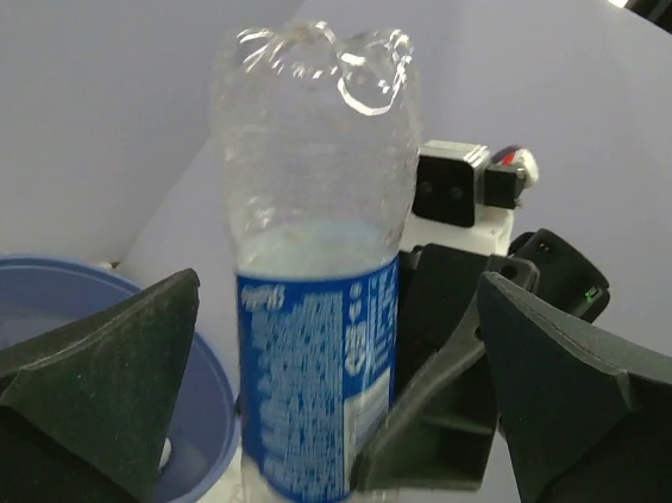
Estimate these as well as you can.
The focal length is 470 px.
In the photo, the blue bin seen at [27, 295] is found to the left of the gripper.
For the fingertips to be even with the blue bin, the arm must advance 0.127 metres.
